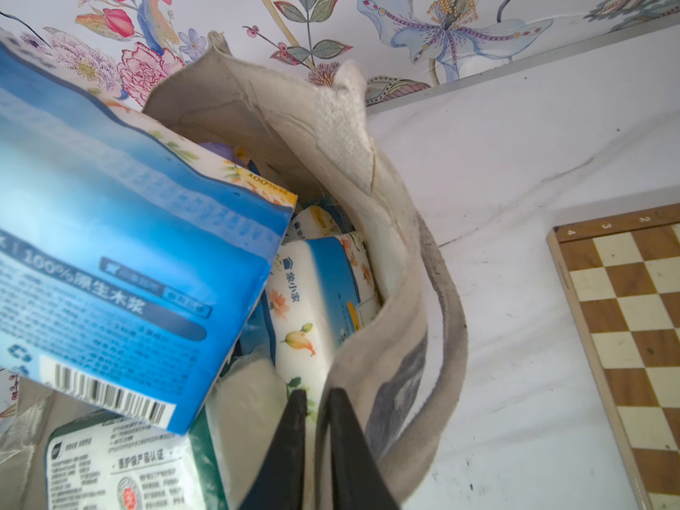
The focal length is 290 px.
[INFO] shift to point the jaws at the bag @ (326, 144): right: 0cm; up: 7cm
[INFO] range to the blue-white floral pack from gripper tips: 8cm
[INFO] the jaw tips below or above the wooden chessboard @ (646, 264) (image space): below
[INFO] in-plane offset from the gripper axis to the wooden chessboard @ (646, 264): right: 28cm; down: 3cm
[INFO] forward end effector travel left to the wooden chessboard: 15cm
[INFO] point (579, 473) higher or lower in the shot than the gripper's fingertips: lower
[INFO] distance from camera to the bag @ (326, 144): 13cm
